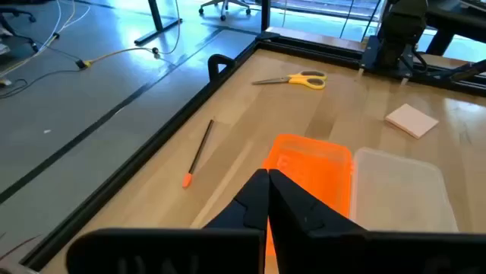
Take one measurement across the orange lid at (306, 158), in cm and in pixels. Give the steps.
Actual size ≈ 14.5 cm
Edge pixels: (275, 140), (350, 185)
Size in the image = sqrt((350 - 275)^2 + (185 - 140)^2) = 87 px
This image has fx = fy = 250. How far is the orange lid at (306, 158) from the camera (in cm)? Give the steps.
Distance from the camera = focal length * actual size / size in the image = 250 * 14.5 / 87 = 41.7 cm
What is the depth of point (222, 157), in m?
0.460
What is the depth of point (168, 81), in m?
2.233
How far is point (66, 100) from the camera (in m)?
2.041
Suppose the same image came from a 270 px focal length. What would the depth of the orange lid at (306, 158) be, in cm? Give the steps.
Distance from the camera = focal length * actual size / size in the image = 270 * 14.5 / 87 = 45.0 cm
